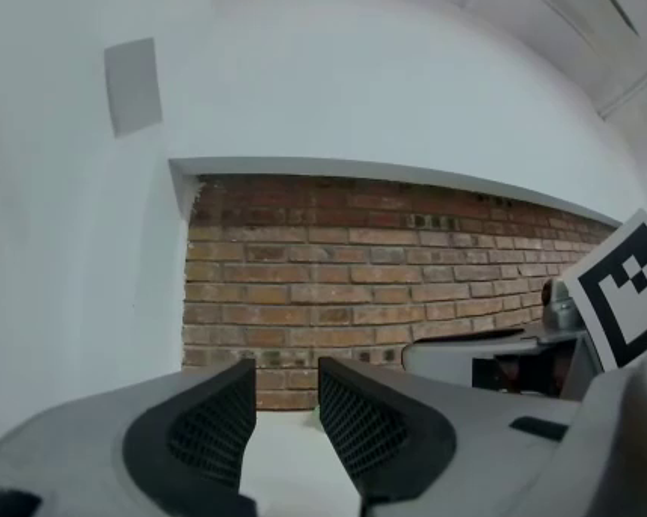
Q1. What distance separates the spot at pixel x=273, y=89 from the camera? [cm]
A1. 54.8 cm

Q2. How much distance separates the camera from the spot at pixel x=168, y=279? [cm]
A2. 48.7 cm

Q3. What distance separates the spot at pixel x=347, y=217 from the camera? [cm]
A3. 69.5 cm

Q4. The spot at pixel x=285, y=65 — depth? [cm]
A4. 57.4 cm

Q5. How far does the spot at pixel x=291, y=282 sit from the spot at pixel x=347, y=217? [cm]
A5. 26.1 cm

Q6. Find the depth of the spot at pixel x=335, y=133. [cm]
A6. 56.3 cm

